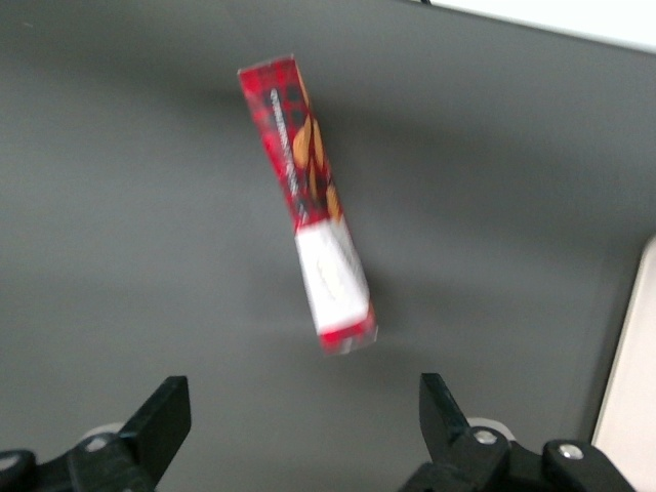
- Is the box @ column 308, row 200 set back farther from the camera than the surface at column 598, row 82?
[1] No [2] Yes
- [1]
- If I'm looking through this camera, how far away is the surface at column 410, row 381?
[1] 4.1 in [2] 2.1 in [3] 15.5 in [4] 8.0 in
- [3]
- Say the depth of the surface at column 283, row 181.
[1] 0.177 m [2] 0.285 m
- [2]
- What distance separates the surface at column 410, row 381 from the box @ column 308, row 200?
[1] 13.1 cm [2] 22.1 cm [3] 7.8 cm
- [2]
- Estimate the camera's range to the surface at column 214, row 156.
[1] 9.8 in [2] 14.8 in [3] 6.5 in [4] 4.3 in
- [2]
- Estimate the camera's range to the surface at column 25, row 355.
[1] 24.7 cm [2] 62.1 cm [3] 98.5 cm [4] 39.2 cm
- [4]
